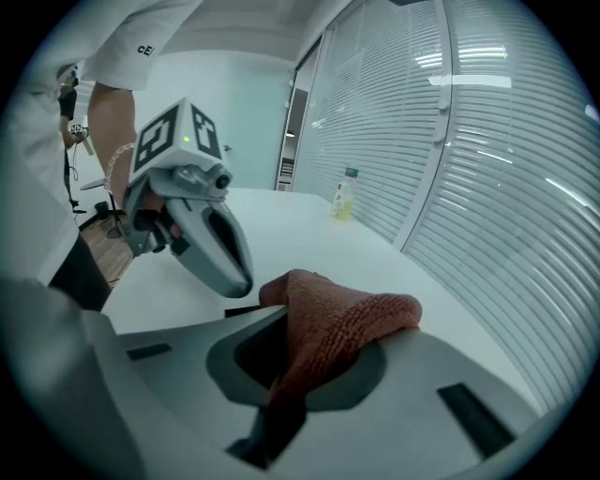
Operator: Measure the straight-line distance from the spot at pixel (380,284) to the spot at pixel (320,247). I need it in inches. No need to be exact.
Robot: 6
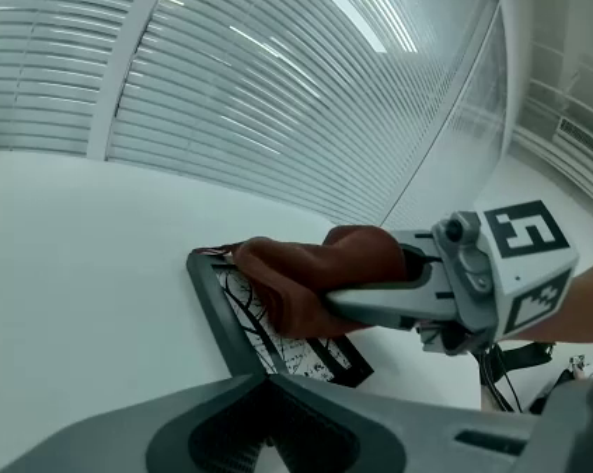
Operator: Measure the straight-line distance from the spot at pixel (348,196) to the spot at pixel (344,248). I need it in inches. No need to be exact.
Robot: 24
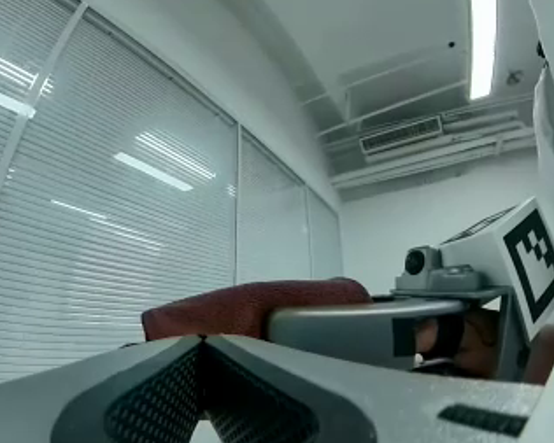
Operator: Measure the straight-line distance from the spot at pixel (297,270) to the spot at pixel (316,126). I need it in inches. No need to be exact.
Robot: 74
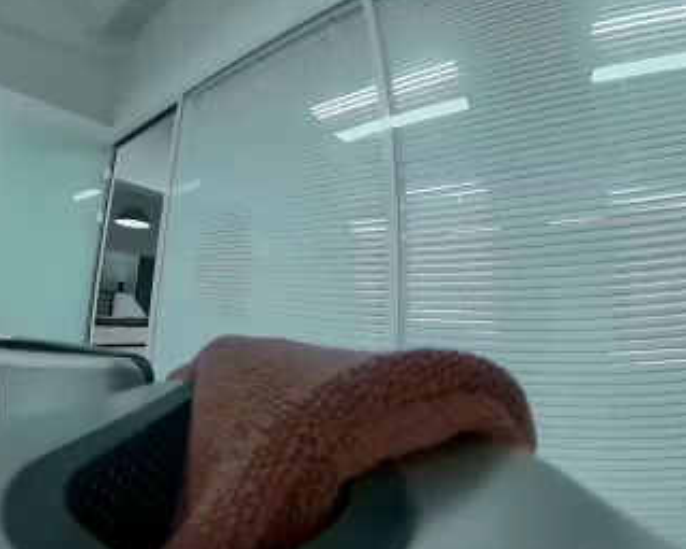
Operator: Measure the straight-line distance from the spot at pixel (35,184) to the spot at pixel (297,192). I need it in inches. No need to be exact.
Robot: 66
